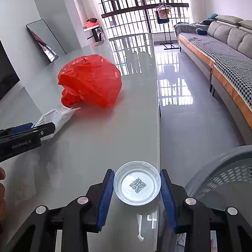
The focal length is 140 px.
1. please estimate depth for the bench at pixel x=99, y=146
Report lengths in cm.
roughly 19.0 cm
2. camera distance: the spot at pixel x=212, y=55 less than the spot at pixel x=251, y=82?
no
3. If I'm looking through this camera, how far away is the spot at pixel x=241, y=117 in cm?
roughly 71.2 cm
